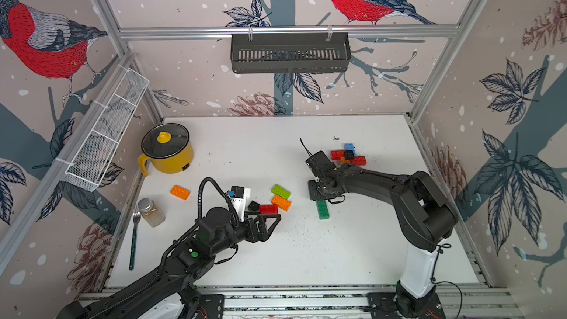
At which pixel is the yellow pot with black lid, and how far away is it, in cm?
(167, 147), 98.6 cm
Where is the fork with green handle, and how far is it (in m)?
(136, 217), 0.925 m
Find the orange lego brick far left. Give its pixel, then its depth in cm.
(184, 194), 96.8 cm
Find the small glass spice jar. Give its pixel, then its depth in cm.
(151, 212), 85.3 cm
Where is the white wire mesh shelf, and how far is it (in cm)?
(89, 160), 81.1 cm
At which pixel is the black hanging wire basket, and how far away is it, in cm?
(255, 53), 107.8 cm
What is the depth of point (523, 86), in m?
0.682
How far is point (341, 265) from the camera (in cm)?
83.5
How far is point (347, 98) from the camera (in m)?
1.203
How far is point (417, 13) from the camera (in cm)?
91.7
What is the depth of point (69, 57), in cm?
76.1
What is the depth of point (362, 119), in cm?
125.5
